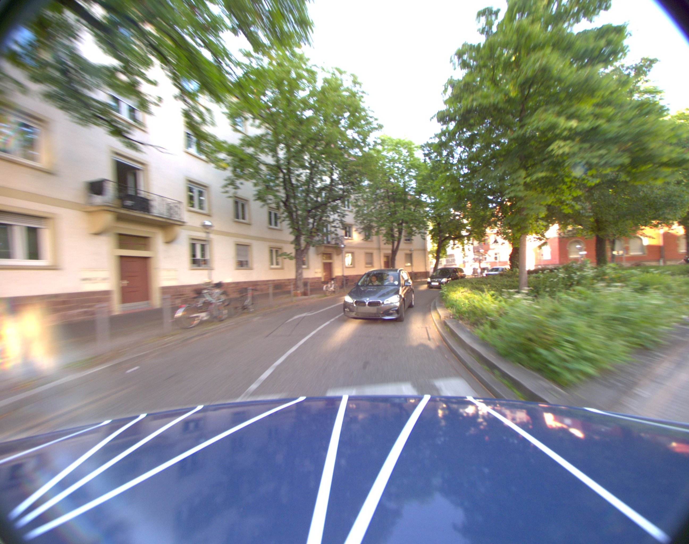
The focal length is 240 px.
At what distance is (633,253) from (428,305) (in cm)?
4192

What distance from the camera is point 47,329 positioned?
7.42 meters

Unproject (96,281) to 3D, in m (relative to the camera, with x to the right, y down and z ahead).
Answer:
(-9.00, 0.25, 8.73)

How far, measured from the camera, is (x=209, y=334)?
691 cm

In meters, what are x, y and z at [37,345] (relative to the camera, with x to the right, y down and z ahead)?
(-7.62, 1.75, 5.97)

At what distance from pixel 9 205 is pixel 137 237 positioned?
11.2ft

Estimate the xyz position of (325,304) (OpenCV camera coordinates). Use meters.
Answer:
(-1.07, 1.55, 12.63)

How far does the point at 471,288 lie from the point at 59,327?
14.5 m

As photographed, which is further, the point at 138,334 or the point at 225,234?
the point at 225,234

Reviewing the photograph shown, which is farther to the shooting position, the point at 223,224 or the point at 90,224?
the point at 223,224

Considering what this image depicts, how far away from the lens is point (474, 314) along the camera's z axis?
5691 millimetres

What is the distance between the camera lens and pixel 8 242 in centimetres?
713

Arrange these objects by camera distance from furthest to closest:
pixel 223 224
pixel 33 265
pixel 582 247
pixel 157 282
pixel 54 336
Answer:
pixel 582 247 > pixel 223 224 > pixel 157 282 > pixel 33 265 > pixel 54 336

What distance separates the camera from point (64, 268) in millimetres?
7952

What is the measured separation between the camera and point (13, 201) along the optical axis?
6.88 m

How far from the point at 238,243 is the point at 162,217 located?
15.0 feet

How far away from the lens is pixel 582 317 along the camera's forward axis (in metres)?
3.91

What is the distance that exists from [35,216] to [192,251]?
18.9ft

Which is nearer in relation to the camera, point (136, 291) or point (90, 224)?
point (90, 224)

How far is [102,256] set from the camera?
8935mm

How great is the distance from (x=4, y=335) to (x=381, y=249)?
86.8 feet

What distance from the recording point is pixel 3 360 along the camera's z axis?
16.1 feet

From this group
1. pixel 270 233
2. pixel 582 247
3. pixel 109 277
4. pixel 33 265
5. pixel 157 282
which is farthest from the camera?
pixel 582 247
